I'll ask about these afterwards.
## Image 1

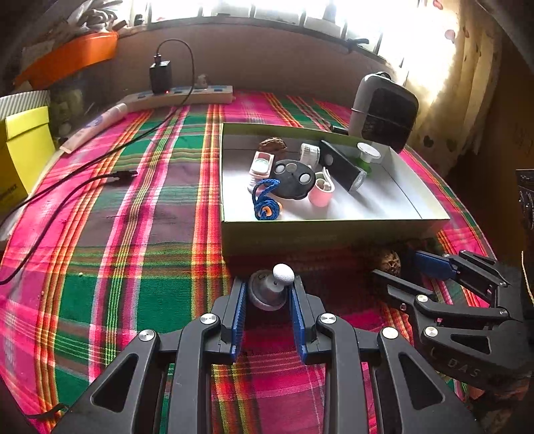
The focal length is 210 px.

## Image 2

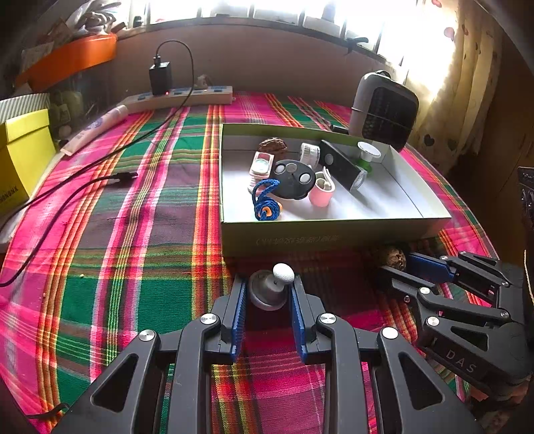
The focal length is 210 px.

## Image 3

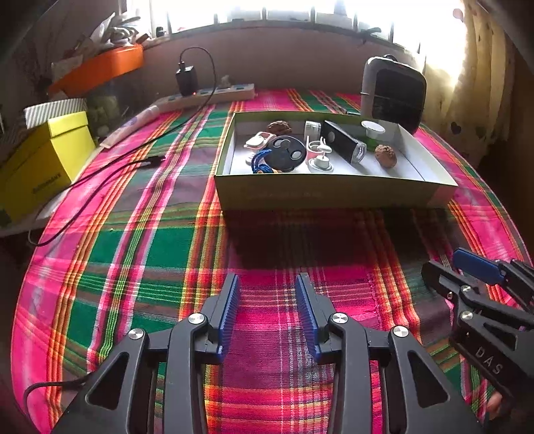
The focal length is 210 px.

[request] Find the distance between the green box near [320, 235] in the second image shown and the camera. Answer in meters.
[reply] 0.133
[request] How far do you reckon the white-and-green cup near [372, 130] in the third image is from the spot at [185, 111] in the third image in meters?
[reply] 0.367
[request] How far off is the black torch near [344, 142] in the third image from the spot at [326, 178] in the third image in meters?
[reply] 0.102
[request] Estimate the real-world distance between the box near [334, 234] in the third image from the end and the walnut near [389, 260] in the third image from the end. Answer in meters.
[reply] 0.048
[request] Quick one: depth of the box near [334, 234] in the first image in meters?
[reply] 0.135
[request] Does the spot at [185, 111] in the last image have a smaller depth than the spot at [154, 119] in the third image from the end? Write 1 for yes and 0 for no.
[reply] 0
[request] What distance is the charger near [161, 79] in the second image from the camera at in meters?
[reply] 0.289
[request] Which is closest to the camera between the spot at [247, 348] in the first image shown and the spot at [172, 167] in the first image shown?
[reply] spot at [247, 348] in the first image shown
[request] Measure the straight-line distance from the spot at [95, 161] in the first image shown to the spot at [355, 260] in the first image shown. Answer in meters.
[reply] 0.315
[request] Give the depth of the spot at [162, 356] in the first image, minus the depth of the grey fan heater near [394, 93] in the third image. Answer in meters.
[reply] -0.170
